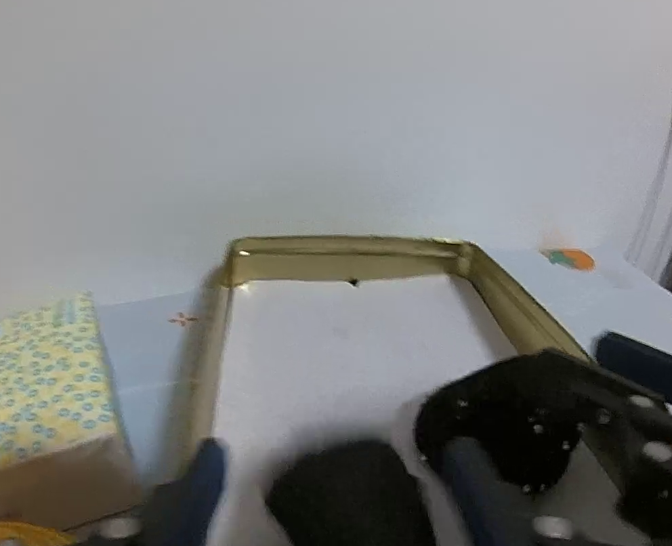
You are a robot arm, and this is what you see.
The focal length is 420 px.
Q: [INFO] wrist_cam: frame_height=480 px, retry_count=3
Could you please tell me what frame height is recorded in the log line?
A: 480 px
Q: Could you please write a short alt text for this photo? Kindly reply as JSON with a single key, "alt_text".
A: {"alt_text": "A gold-rimmed tray with a white base on a pale surface, with dark gripper parts in the foreground and a patterned yellow box to the left."}
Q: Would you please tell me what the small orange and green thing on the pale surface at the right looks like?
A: A carrot-like sticker or printed picture
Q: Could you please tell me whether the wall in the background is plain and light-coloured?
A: Yes, it is.
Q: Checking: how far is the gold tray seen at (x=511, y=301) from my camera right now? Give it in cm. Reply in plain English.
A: Depth: 29.8 centimeters.
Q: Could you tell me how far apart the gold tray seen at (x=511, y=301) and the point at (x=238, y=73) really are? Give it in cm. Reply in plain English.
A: They're about 26.4 centimeters apart.
